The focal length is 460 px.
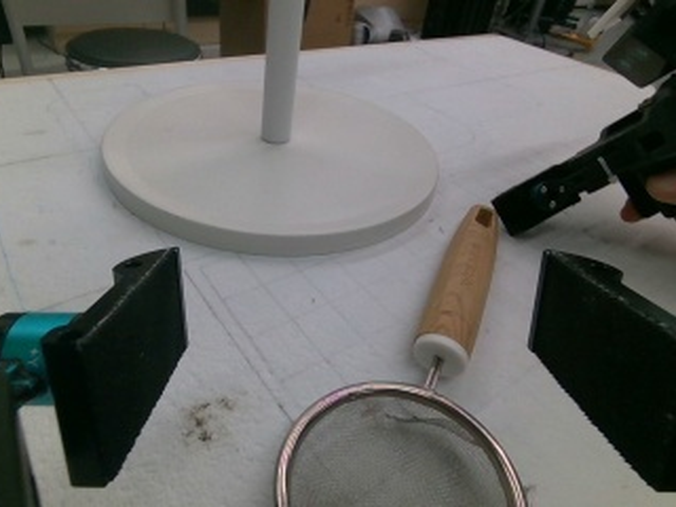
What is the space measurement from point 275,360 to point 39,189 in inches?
6.64

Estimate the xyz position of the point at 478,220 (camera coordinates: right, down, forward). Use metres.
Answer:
(0.074, -0.017, 0.249)

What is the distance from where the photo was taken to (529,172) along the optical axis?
0.33m

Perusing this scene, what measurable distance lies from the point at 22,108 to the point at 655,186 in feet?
1.27

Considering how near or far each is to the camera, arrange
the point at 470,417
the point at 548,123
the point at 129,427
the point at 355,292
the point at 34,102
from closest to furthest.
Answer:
1. the point at 129,427
2. the point at 470,417
3. the point at 355,292
4. the point at 34,102
5. the point at 548,123

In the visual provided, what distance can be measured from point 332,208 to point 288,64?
90mm

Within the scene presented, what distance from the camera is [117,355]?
0.231ft

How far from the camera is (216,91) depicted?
0.34 metres

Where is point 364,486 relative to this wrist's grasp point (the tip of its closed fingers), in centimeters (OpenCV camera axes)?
(0.4, 6.5, 2.9)

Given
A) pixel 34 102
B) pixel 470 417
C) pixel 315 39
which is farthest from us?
pixel 315 39

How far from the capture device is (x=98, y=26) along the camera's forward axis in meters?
1.65

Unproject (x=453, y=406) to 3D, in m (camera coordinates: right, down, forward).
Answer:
(0.040, 0.053, 0.160)

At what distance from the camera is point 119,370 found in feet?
0.23

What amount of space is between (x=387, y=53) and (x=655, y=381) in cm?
51.5

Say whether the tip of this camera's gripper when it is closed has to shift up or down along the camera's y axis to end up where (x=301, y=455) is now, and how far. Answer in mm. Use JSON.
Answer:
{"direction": "down", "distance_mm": 58}

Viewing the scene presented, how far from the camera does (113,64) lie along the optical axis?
3.196 ft

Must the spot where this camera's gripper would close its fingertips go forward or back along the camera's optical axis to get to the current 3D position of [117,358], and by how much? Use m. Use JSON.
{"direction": "back", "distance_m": 0.043}

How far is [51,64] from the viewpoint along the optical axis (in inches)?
74.63

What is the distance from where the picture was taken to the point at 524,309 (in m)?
0.22

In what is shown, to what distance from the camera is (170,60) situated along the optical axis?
3.356 ft

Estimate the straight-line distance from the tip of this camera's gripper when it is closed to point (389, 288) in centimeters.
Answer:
10.5

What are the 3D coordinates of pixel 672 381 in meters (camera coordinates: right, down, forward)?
(0.048, 0.018, 0.068)

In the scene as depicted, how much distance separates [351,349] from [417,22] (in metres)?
3.25

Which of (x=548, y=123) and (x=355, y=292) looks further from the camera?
(x=548, y=123)

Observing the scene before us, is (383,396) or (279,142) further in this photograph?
(279,142)

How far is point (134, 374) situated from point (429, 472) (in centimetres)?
11.0

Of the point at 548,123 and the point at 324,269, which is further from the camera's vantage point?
the point at 548,123
